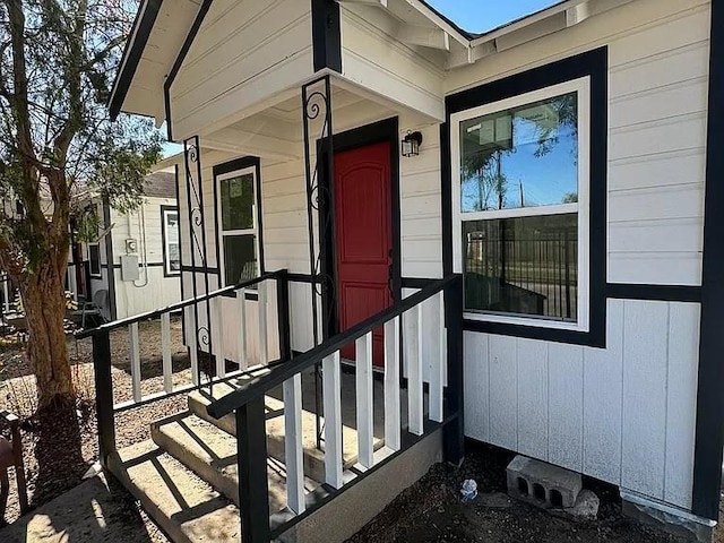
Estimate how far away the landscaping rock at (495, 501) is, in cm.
268.8
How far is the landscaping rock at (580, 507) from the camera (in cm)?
251.0
